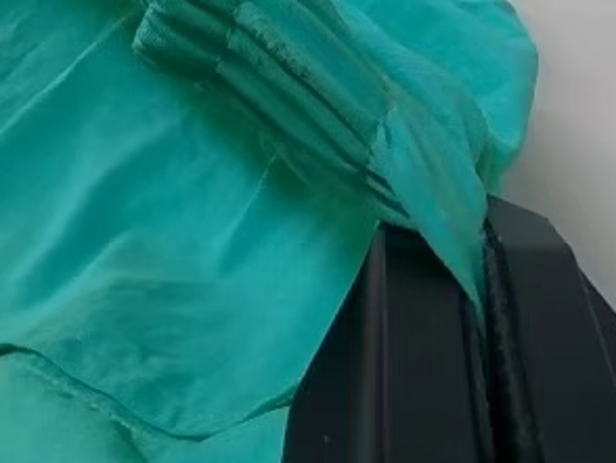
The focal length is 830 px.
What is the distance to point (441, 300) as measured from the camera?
71 mm

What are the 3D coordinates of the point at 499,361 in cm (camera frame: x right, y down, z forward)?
(1.5, 1.0, 6.7)

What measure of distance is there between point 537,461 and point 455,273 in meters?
0.018

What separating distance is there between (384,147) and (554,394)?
0.032 m

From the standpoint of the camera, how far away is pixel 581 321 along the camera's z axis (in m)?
0.068

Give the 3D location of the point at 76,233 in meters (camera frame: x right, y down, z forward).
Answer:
(-0.055, 0.000, 0.205)

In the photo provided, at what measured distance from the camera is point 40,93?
0.238 metres

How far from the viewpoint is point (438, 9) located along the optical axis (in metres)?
0.171

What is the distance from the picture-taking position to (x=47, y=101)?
0.726 ft

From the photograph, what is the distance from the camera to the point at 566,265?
0.072m

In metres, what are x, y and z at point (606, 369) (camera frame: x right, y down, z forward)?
(0.024, 0.011, 0.065)

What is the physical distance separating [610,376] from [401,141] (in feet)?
0.109

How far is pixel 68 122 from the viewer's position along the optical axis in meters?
0.226

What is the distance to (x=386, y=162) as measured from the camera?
3.25 inches

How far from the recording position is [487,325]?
0.071 m
